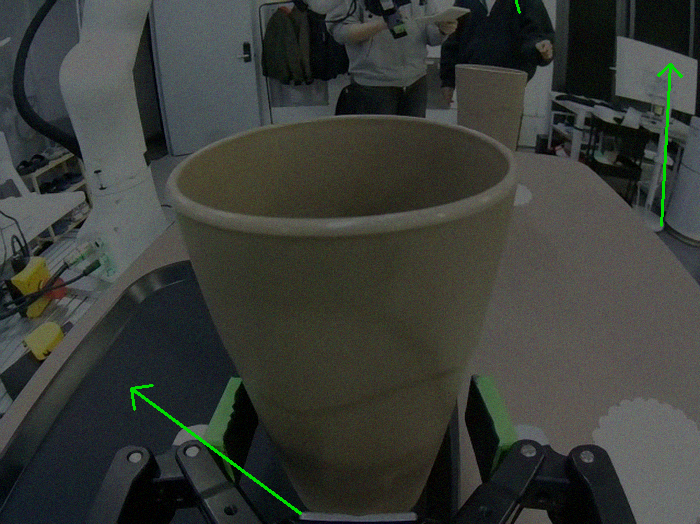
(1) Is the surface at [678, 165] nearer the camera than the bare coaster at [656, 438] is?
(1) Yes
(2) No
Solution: 2
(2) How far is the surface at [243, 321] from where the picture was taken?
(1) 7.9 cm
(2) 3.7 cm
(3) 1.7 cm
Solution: 1
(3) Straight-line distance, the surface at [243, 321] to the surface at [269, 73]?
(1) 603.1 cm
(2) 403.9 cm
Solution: 2
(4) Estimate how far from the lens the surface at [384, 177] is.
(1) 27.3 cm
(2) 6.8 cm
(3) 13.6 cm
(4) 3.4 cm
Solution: 3
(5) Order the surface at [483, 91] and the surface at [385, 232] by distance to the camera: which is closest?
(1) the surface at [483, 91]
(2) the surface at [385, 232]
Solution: 2
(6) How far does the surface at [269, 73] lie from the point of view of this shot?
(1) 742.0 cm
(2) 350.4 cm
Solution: 2
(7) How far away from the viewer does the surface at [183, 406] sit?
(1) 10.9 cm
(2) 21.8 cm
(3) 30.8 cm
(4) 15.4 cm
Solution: 2
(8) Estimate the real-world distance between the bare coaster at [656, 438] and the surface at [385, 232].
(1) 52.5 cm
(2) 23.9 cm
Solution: 2
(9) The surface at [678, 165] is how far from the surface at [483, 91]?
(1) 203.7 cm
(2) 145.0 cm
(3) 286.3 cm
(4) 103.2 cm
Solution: 3
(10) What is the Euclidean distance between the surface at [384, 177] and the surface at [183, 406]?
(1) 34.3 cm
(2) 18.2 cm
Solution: 2
